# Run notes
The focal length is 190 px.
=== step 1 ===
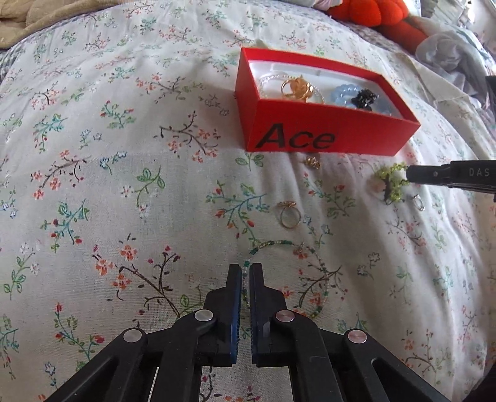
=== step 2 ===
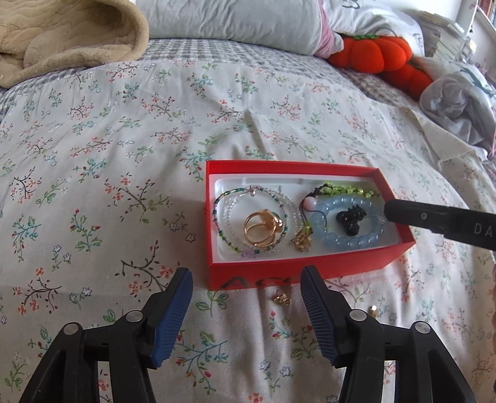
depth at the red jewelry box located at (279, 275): 16.4 cm
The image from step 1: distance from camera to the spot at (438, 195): 21.8 cm
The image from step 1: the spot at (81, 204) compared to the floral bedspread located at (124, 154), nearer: the spot at (81, 204)
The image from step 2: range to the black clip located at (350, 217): 17.8 cm
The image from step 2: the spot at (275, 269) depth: 15.0 cm
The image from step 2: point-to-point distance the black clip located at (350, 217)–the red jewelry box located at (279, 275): 7.8 cm
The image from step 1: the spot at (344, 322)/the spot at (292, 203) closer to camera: the spot at (344, 322)
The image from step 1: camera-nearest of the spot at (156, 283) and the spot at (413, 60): the spot at (156, 283)
